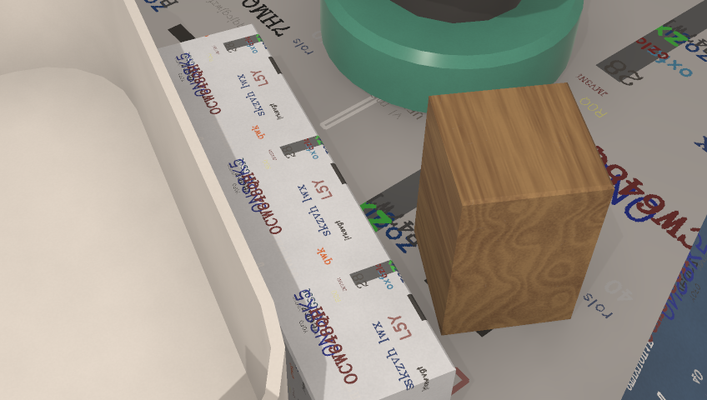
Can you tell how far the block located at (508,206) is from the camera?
305 millimeters
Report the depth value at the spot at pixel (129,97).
430 millimeters
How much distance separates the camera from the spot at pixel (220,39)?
404 millimeters
